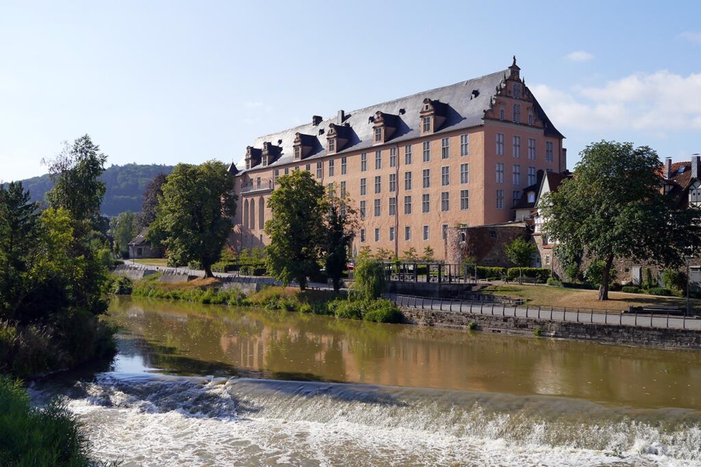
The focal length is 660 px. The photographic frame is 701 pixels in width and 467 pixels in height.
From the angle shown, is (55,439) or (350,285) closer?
(55,439)

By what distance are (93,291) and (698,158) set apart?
43.8 m

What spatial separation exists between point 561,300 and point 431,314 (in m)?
8.26

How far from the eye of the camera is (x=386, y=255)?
6600 centimetres

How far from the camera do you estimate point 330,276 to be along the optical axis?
50344 mm

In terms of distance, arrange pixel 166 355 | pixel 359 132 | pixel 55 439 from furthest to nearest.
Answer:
pixel 359 132, pixel 166 355, pixel 55 439

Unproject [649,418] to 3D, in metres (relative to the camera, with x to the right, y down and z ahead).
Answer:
(8.25, 5.09, 18.22)

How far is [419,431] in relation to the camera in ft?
62.0

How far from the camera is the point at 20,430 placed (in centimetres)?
1195

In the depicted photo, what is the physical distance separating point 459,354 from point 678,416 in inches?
504

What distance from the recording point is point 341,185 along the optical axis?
246 ft

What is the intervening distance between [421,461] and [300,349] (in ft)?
54.3

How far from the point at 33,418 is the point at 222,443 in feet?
20.2

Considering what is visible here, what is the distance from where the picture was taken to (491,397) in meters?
20.1

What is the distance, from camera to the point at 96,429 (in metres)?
19.1

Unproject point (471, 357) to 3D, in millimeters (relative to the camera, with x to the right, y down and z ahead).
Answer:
(5355, 5522, 29312)

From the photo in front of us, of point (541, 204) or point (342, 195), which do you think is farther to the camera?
point (342, 195)

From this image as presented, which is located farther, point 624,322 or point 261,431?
point 624,322

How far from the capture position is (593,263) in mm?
45312

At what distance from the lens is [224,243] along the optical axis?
6662 cm

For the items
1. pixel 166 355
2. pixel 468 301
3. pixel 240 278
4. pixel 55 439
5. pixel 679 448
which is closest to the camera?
pixel 55 439

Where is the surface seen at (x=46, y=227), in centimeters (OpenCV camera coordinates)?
(-1281, -26, 2784)

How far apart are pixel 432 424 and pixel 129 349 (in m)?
18.3
